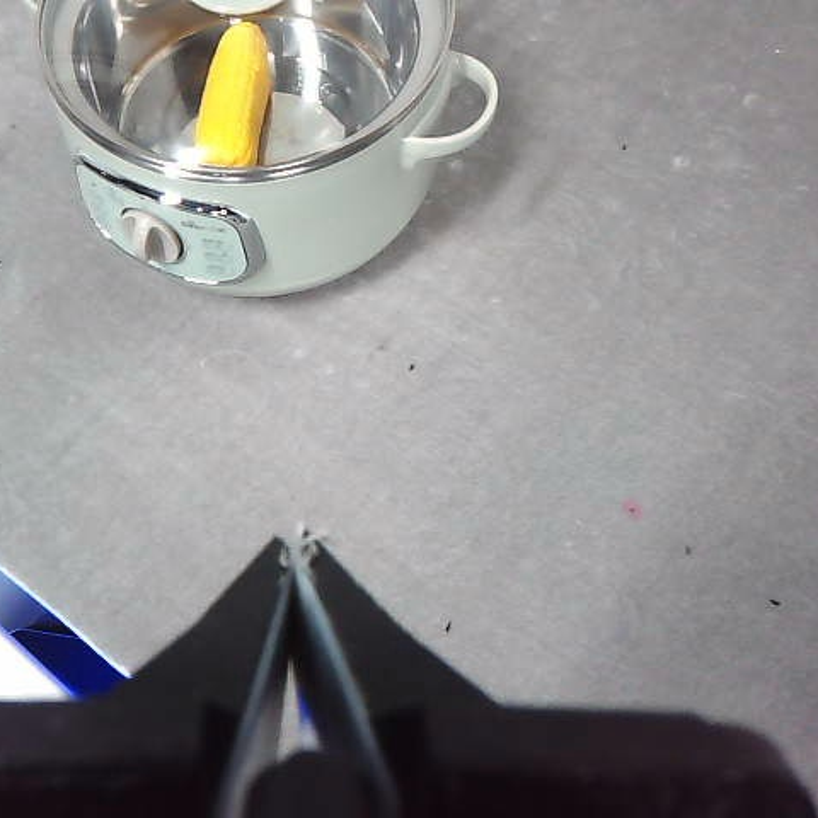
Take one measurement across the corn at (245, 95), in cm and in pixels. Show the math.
Actual span ≈ 4.3 cm
Edge pixels: (205, 88), (269, 100)
Apparent span = √((269 − 205)² + (100 − 88)²) = 65 px
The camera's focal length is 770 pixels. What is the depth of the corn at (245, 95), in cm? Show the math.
Depth = focal length × actual span / apparent span = 770 × 4.3 / 65 = 50.9 cm
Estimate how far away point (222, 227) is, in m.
0.430
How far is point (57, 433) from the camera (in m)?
0.494
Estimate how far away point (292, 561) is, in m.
0.118
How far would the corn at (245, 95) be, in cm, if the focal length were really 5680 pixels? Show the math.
Depth = focal length × actual span / apparent span = 5680 × 4.3 / 65 = 375.8 cm
